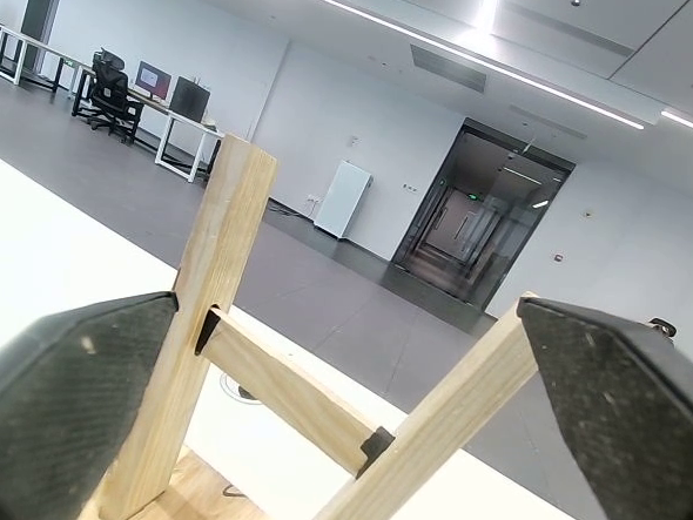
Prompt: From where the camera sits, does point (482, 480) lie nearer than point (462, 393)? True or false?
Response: False.

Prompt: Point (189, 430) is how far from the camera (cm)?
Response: 29.2 cm.

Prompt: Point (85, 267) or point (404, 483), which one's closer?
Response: Point (404, 483).

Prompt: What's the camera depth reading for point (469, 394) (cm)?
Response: 14.2 cm.

